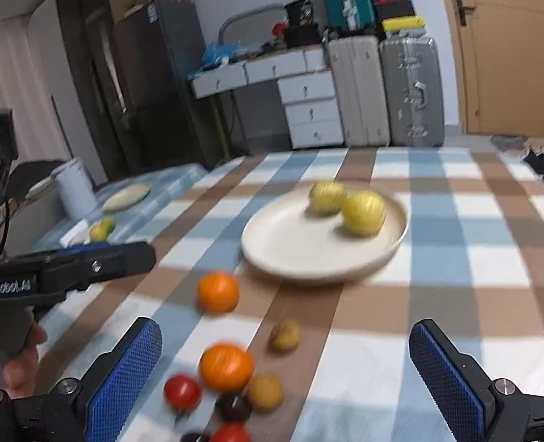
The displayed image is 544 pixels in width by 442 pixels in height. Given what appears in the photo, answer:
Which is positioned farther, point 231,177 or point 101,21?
point 101,21

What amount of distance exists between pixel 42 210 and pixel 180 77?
1.508 meters

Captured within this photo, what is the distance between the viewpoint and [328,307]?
278 millimetres

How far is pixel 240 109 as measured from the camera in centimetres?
257.3

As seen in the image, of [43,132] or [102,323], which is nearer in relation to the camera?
[102,323]

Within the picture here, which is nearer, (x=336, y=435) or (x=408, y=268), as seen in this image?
(x=336, y=435)

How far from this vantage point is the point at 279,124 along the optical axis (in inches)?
101.60

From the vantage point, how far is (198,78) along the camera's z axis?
6.883 feet

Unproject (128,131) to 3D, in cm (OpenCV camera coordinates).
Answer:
(-136.2, -86.1, 254.6)

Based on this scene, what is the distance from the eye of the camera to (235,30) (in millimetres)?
2291

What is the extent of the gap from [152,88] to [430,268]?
2536 millimetres

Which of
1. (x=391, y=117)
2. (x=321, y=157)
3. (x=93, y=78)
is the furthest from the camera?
(x=93, y=78)

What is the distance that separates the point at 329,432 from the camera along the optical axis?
16.9 centimetres

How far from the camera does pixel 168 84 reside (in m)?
2.142

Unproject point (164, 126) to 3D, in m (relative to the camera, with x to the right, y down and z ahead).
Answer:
(-0.911, -0.803, 2.365)

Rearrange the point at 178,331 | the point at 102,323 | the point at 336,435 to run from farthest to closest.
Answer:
the point at 102,323, the point at 178,331, the point at 336,435

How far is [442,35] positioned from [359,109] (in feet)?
3.655

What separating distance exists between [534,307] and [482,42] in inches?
105.38

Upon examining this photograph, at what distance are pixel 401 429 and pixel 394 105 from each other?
6.764ft

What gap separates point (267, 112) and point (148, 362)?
2.655m

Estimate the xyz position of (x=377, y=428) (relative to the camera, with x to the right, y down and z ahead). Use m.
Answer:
(0.071, 0.141, 0.162)

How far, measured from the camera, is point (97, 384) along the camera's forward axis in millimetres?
66

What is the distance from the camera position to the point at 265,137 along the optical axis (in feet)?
8.764
